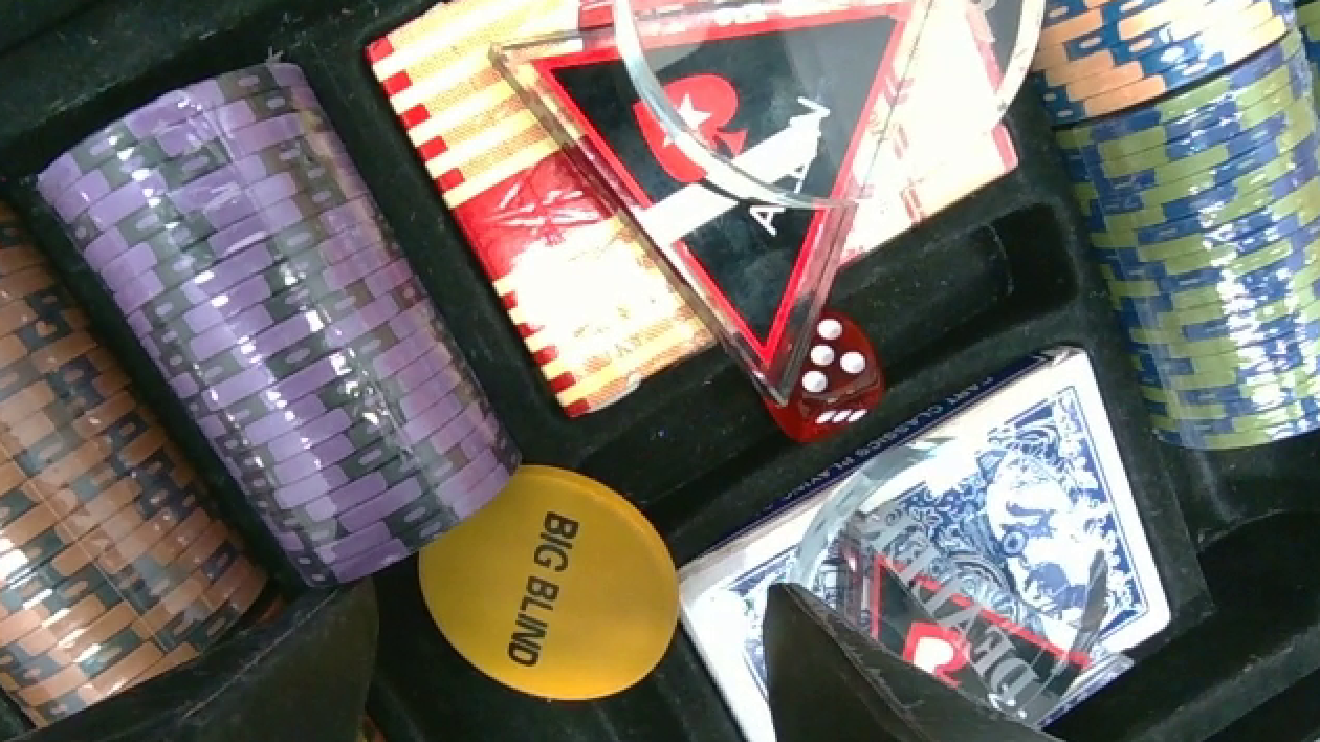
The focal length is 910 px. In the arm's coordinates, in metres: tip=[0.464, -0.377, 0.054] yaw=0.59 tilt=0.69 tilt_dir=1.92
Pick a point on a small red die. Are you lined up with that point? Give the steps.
Small red die: at (824, 376)
Where the gripper would land, going straight down: (559, 578)
Gap right in the image ≈ 0.046 m
Gap up in the image ≈ 0.034 m
Image right, in the arm's axes = (cos(yaw), sin(yaw)) = (cos(0.59), sin(0.59)) = (0.831, 0.556)
Image up, in the arm's axes = (-sin(yaw), cos(yaw)) = (-0.556, 0.831)
Move = gap right × image right + gap up × image up = 0.046 × (0.831, 0.556) + 0.034 × (-0.556, 0.831) = (0.019, 0.054) m
Goal = tip + move = (0.464, -0.377) + (0.019, 0.054) = (0.483, -0.323) m
Distance to move = √(0.019² + 0.054²) = 0.057 m
Lined up (within 0.02 m)? 0.057 ≥ 0.02, so no
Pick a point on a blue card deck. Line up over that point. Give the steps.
Blue card deck: at (973, 548)
Where the gripper would land, going straight down: (559, 578)
Gap right in the image ≈ 0.077 m
Gap up in the image ≈ 0.002 m
Image right, in the arm's axes = (cos(yaw), sin(yaw)) = (cos(0.59), sin(0.59)) = (0.831, 0.556)
Image up, in the arm's axes = (-sin(yaw), cos(yaw)) = (-0.556, 0.831)
Move = gap right × image right + gap up × image up = 0.077 × (0.831, 0.556) + 0.002 × (-0.556, 0.831) = (0.063, 0.044) m
Goal = tip + move = (0.464, -0.377) + (0.063, 0.044) = (0.527, -0.333) m
Distance to move = √(0.063² + 0.044²) = 0.077 m
Lined up to begin with (within 0.02 m)? 0.077 ≥ 0.02, so no
